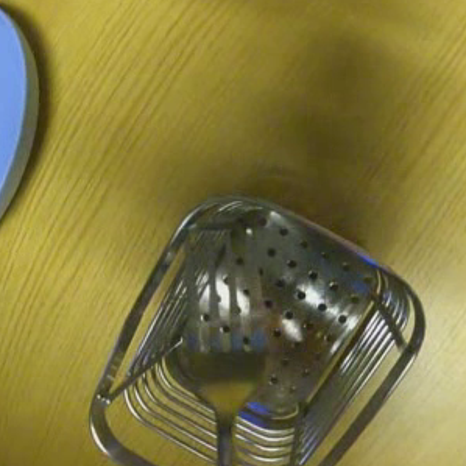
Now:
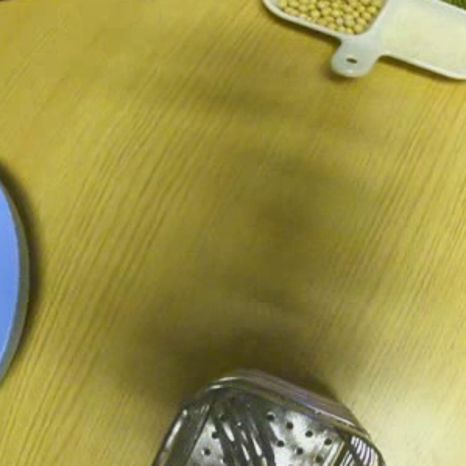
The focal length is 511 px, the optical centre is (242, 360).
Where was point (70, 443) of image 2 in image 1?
[67, 293]
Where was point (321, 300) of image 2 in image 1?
[362, 151]
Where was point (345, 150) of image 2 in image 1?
[402, 6]
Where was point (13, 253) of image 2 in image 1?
[22, 86]
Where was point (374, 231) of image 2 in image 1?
[430, 86]
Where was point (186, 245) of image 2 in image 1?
[214, 82]
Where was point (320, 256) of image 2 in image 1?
[365, 104]
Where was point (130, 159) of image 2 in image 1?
out of view
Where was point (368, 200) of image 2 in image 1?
[425, 54]
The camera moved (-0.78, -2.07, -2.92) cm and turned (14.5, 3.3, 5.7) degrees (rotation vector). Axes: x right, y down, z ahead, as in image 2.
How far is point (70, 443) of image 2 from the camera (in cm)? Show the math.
Match in image 1: (67, 293)
Lens distortion: too large to triangulate
Depth ~ 27.9 cm
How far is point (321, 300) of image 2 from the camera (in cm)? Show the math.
Match in image 1: (362, 151)
Lens distortion: too large to triangulate
Depth ~ 26.2 cm
